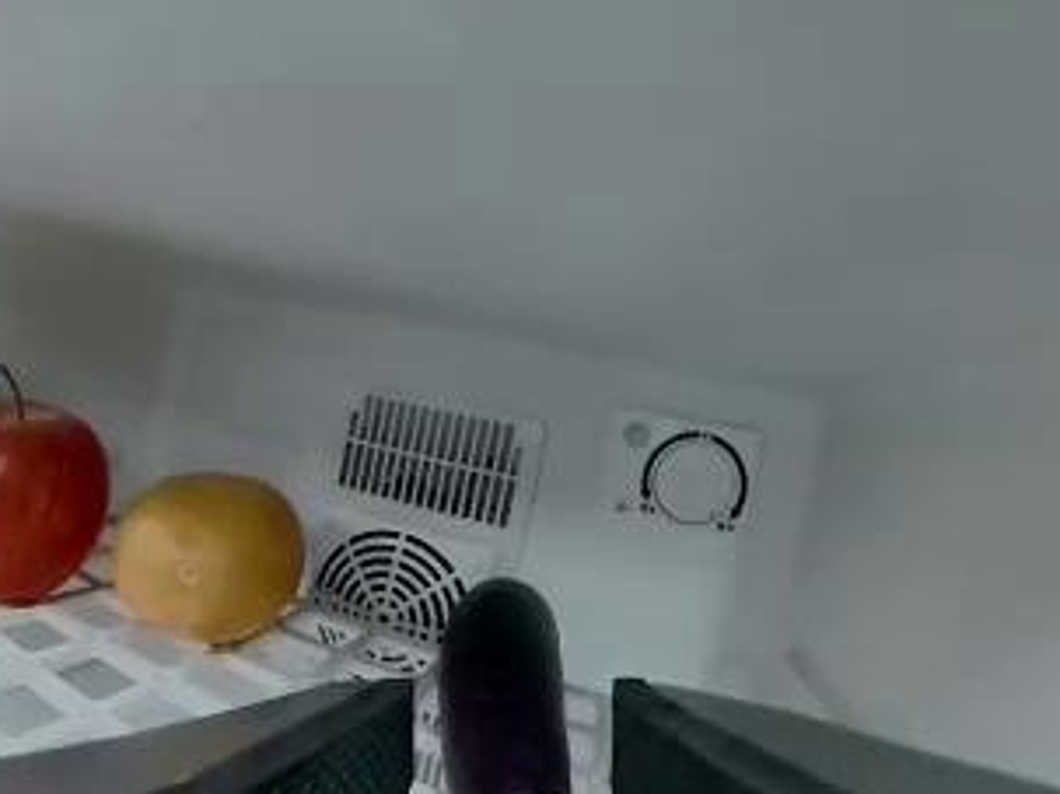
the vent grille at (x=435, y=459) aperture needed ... 5 cm
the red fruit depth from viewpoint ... 15 cm
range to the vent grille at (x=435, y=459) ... 24 cm
